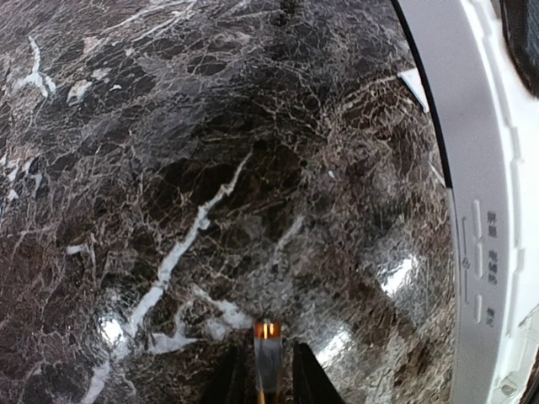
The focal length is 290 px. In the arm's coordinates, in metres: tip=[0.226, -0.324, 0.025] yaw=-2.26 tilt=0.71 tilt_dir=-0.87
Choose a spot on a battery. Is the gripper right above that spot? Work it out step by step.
Battery: pixel (268, 363)
Going straight down, the gripper lands at: (264, 348)
Offset right in the picture ≈ 0.002 m
Offset up in the picture ≈ -0.007 m
Picture right, in the arm's axes = (cos(yaw), sin(yaw)) = (cos(-2.26), sin(-2.26)) = (-0.636, -0.772)
Picture up, in the arm's axes = (-sin(yaw), cos(yaw)) = (0.772, -0.636)
Move = offset right × picture right + offset up × picture up = 0.002 × (-0.636, -0.772) + (-0.007) × (0.772, -0.636) = (-0.007, 0.003) m
New position = tip + move = (0.226, -0.324) + (-0.007, 0.003) = (0.219, -0.321) m
Length of the move = √((-0.007)² + 0.003²) = 0.008 m
Lined up (within 0.02 m)? 0.008 < 0.02, so yes
